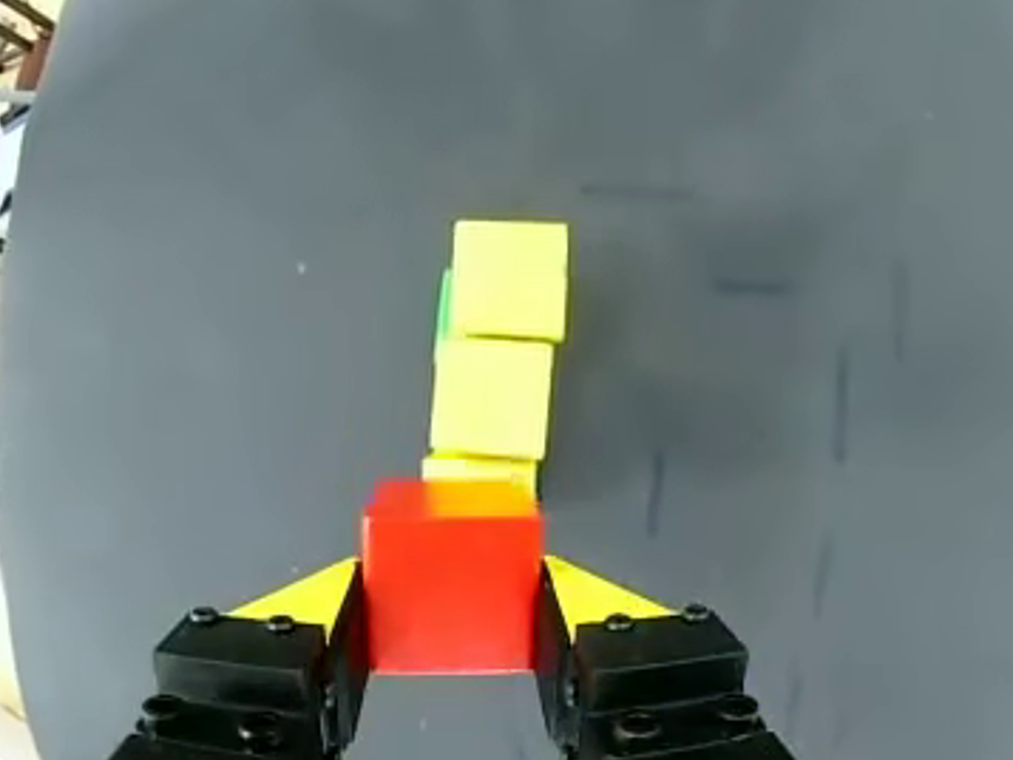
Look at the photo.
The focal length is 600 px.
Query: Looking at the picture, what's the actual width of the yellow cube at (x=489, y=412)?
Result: 0.030 m
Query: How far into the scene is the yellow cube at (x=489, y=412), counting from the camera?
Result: 0.156 m
